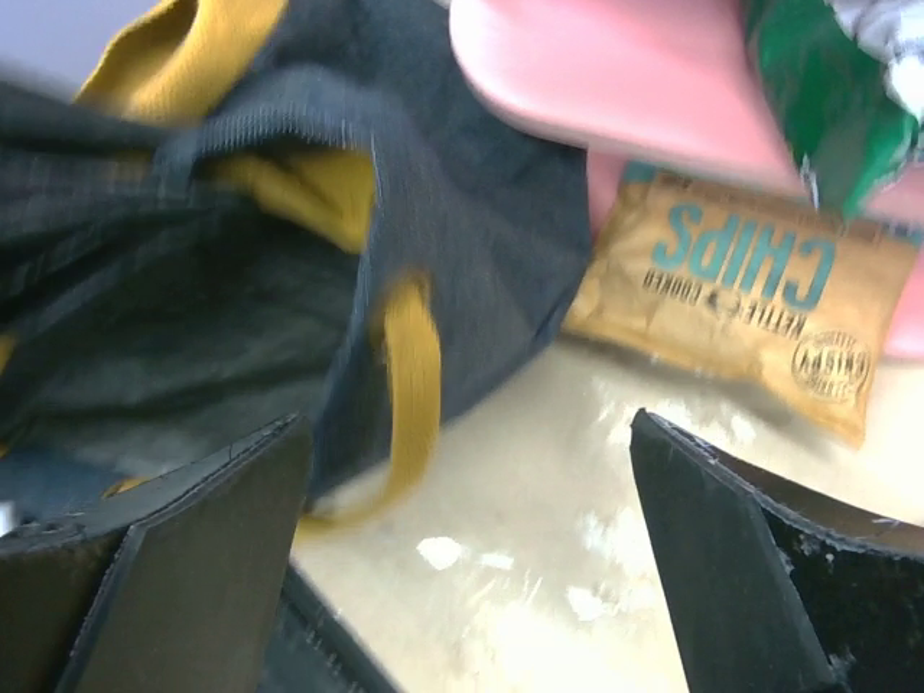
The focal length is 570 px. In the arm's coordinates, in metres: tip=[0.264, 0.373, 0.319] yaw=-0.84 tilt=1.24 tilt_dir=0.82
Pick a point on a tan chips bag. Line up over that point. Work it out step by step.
Tan chips bag: at (737, 311)
Spot straight below the gripper: (573, 515)
Error right in the image ≈ 0.120 m
Error up in the image ≈ 0.123 m
Image right, in the arm's axes = (cos(yaw), sin(yaw)) = (cos(-0.84), sin(-0.84)) = (0.667, -0.745)
Image up, in the arm's axes = (-sin(yaw), cos(yaw)) = (0.745, 0.667)
Move = error right × image right + error up × image up = 0.120 × (0.667, -0.745) + 0.123 × (0.745, 0.667) = (0.172, -0.007) m
Target = tip + move = (0.264, 0.373) + (0.172, -0.007) = (0.436, 0.366) m
Length of the move = √(0.172² + (-0.007)²) = 0.172 m
Lined up already (within 0.02 m)? 0.172 ≥ 0.02, so no
